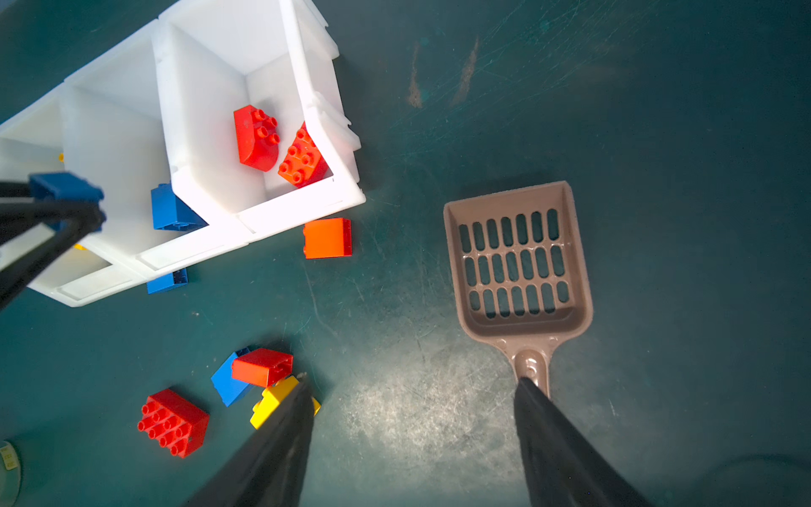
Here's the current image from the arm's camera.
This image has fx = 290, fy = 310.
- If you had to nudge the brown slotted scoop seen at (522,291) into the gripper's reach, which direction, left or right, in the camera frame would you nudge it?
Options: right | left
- left
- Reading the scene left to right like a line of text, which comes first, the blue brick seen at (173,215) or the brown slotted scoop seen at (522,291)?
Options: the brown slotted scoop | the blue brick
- the blue brick
